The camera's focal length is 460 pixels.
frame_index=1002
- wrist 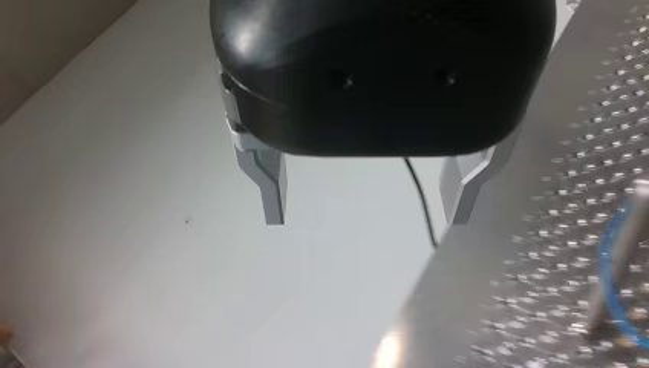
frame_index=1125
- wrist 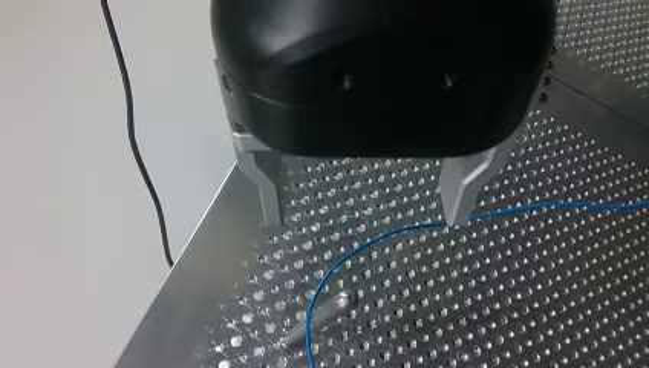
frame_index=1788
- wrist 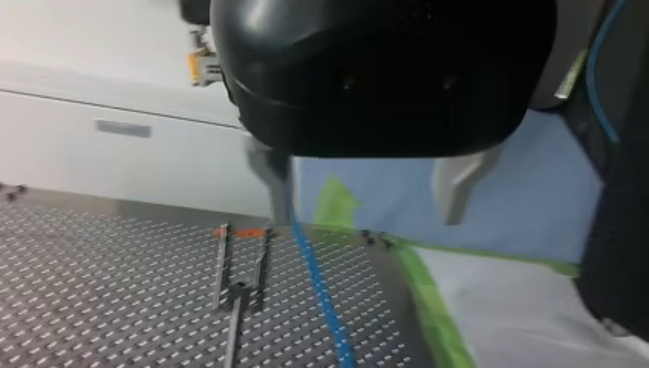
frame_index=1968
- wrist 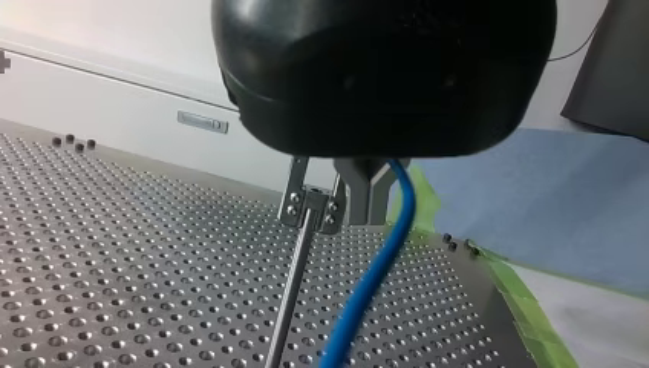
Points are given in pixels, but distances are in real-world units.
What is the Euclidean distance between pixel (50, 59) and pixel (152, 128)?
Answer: 0.27 metres
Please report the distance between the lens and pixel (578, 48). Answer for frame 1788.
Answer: 1.09 metres
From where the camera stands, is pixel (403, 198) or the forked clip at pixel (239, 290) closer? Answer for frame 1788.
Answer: the forked clip at pixel (239, 290)
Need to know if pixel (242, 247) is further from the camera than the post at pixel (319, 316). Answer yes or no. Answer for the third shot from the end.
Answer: yes
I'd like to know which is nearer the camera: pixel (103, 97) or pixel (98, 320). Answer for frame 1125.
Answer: pixel (98, 320)
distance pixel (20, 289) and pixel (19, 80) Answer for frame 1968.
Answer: 0.99 metres
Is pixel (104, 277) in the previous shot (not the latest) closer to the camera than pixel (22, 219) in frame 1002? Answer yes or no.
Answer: yes
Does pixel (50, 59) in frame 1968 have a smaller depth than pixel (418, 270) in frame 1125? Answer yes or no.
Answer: no
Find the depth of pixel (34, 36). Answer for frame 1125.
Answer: 1.17 metres
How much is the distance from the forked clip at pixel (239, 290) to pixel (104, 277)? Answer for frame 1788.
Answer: 0.26 metres
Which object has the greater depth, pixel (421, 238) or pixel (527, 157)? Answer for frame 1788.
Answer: pixel (527, 157)
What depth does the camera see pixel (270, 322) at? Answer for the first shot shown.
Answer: 1.13 metres
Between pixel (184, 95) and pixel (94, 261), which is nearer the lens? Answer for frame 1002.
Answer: pixel (94, 261)
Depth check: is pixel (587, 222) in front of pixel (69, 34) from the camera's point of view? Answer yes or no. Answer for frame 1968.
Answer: yes
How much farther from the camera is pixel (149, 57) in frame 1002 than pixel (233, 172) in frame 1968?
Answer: 0.86 metres
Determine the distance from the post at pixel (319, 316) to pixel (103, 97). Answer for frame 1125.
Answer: 1.08 metres
